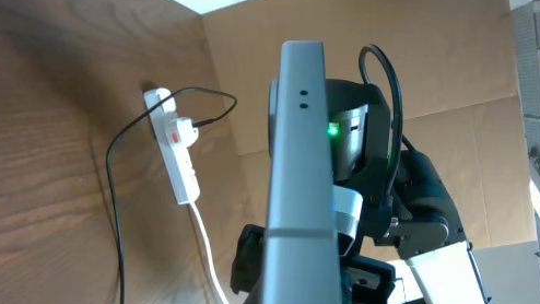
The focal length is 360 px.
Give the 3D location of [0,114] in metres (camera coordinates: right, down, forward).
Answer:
(-0.258, -0.036, 0.357)

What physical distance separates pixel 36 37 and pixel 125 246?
0.900 ft

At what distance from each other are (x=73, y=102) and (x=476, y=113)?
2.997ft

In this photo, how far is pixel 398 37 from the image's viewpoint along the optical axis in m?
0.914

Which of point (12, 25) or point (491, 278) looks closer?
point (12, 25)

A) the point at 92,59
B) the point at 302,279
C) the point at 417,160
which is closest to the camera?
the point at 302,279

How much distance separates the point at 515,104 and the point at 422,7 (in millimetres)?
350

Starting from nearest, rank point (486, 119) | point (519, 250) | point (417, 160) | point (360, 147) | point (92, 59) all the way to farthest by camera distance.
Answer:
1. point (360, 147)
2. point (417, 160)
3. point (92, 59)
4. point (486, 119)
5. point (519, 250)

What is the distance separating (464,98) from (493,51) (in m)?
0.132

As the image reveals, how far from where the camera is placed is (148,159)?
23.35 inches

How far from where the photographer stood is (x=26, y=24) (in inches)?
16.35

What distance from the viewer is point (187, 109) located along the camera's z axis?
2.594 feet

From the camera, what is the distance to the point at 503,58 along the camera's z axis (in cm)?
86.7

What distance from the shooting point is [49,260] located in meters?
0.369

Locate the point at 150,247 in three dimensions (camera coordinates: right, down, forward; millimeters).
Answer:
(-180, 145, 543)

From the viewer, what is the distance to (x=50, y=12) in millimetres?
456

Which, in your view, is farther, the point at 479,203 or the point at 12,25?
the point at 479,203

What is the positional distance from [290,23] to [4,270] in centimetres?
83.7

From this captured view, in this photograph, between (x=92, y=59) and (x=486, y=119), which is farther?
(x=486, y=119)

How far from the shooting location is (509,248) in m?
3.458

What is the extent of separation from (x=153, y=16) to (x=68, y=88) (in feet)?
1.116

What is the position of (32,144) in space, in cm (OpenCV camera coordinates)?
(-24.7, -0.7, 38.3)

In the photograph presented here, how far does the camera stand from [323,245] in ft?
0.233
